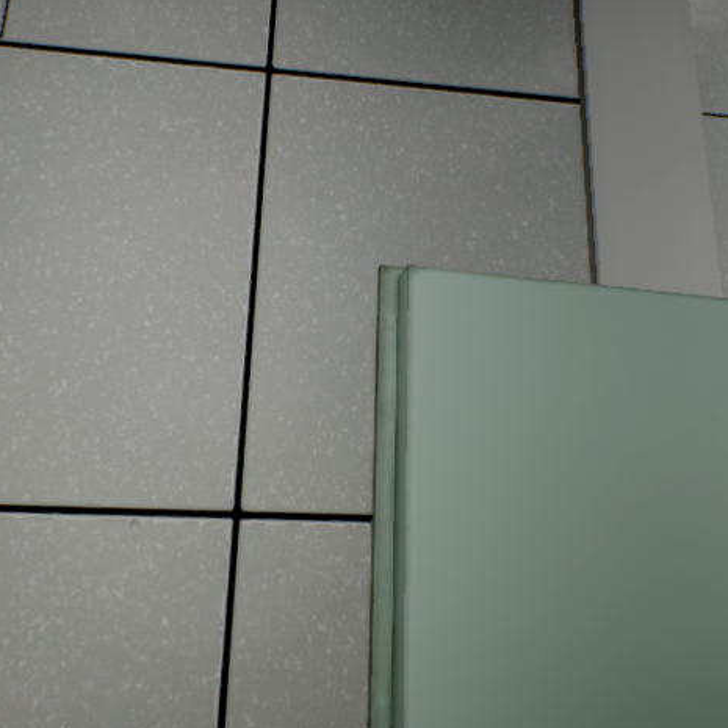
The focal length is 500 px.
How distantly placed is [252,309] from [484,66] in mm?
838

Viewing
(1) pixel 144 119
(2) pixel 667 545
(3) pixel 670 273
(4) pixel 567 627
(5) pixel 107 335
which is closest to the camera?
(4) pixel 567 627

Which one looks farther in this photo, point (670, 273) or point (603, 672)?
point (670, 273)

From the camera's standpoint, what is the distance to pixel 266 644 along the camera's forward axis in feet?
3.16

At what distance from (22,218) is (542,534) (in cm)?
118

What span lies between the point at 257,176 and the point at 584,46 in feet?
2.88

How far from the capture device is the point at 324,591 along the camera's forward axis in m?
0.99

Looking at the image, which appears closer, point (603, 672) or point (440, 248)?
point (603, 672)

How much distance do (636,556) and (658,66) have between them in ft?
3.83

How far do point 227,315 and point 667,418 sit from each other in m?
0.86

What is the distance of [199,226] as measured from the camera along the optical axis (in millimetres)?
1064

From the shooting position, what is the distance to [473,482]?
0.83 m

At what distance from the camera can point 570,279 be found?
1176 mm

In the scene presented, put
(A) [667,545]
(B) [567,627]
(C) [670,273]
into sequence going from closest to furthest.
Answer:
(B) [567,627], (A) [667,545], (C) [670,273]

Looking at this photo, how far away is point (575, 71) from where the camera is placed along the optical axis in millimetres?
1269

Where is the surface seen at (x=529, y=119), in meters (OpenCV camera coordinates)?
(0.40, -0.60, 1.23)

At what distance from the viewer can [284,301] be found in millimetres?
1067

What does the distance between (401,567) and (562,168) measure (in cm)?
99

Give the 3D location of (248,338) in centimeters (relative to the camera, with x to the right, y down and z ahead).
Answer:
(-25, -6, 104)

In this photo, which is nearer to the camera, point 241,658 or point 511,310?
point 511,310

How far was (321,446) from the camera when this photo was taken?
3.39 feet

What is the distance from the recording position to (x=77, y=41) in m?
1.08

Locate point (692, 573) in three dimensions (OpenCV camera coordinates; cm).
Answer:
(55, 35, 90)
